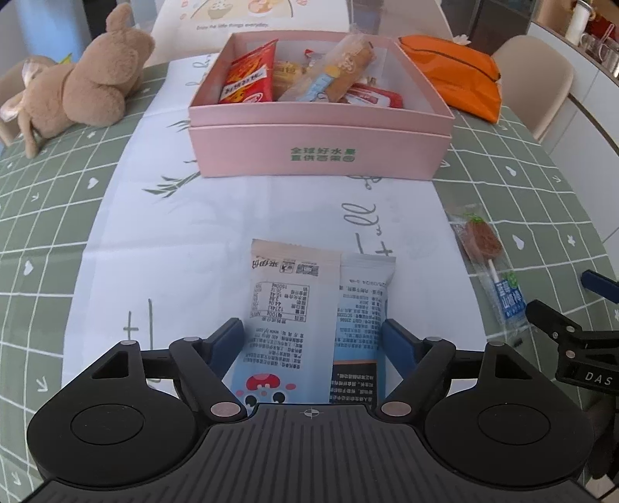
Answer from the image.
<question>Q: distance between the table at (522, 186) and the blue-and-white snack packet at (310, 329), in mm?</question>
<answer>~287 mm.</answer>
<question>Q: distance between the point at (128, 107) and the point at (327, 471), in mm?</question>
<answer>~422 mm.</answer>
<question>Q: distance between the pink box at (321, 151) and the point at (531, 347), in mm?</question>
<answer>~223 mm.</answer>
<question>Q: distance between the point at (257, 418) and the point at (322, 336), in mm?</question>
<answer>~85 mm.</answer>
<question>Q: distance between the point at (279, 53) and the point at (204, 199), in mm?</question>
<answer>~218 mm.</answer>
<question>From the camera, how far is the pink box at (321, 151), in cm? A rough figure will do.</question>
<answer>~21 cm.</answer>
